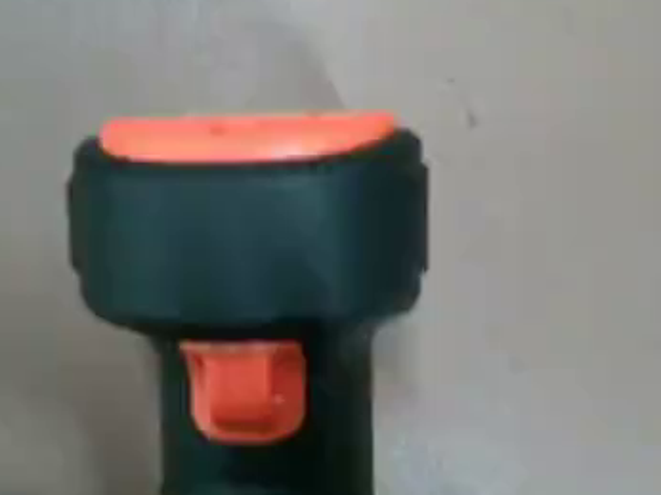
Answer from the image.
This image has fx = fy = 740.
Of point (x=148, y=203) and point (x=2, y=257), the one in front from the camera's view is point (x=148, y=203).
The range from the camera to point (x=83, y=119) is sixteen centimetres.
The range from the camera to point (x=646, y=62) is eighteen centimetres.
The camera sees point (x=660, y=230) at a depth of eighteen centimetres.
